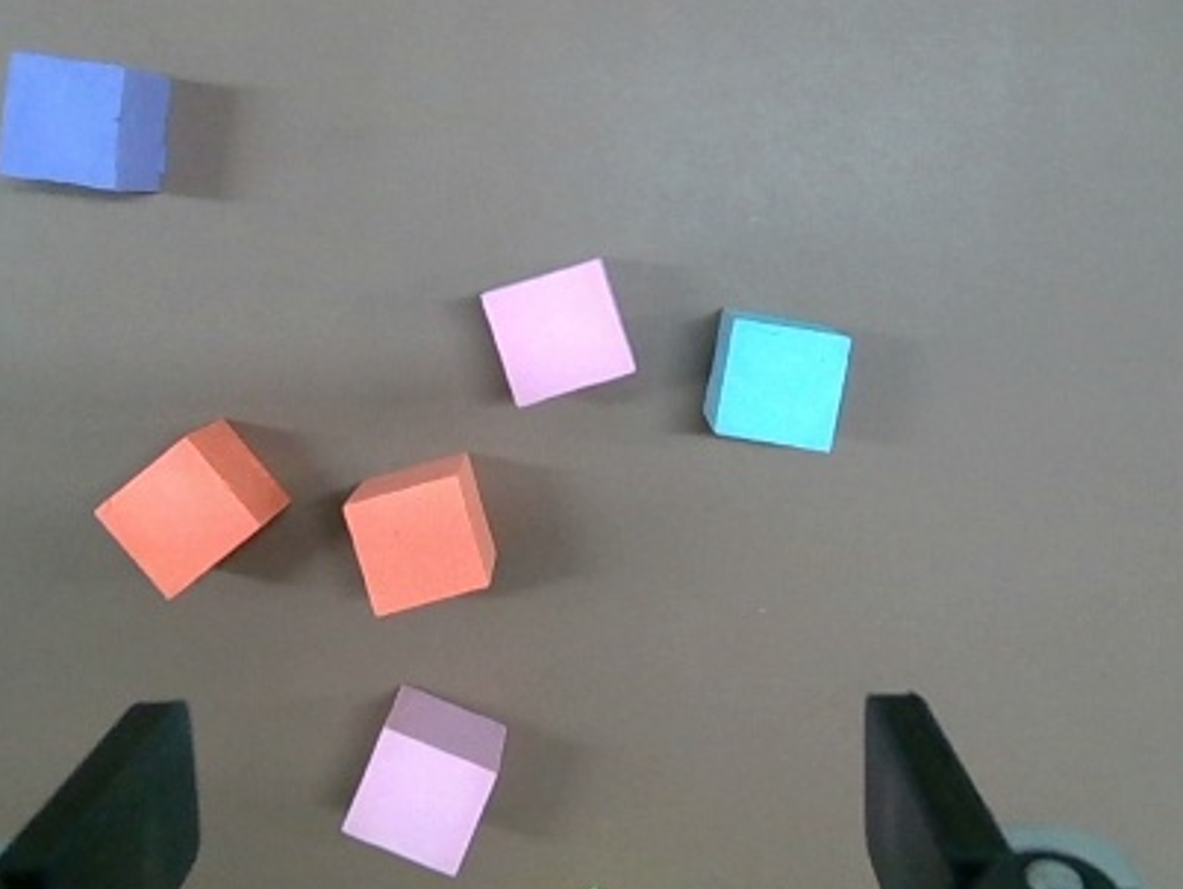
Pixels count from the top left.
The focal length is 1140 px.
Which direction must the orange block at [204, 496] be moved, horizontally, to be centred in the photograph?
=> right
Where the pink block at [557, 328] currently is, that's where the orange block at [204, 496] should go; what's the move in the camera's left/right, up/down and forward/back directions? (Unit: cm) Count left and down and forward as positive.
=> (-17.6, -8.4, -0.5)
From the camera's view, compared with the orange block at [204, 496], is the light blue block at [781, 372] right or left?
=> right
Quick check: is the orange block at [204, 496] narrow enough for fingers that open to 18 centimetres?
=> Yep
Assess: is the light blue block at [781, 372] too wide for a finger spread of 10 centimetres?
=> Nope
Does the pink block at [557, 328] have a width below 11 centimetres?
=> Yep
